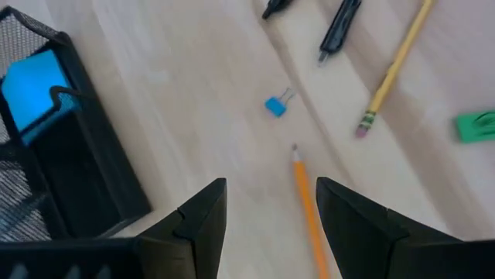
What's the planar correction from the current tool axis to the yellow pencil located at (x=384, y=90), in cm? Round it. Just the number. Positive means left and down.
(-9, -3)

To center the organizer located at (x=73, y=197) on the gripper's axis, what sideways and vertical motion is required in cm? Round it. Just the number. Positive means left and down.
(+17, +7)

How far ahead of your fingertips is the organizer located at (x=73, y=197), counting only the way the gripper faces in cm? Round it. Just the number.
9

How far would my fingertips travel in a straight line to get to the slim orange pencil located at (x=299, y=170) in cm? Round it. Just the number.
9

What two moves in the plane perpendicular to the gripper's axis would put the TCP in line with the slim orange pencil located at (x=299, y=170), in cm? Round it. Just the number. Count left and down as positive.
(-3, +3)

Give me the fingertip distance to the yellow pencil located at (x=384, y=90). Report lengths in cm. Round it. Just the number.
13

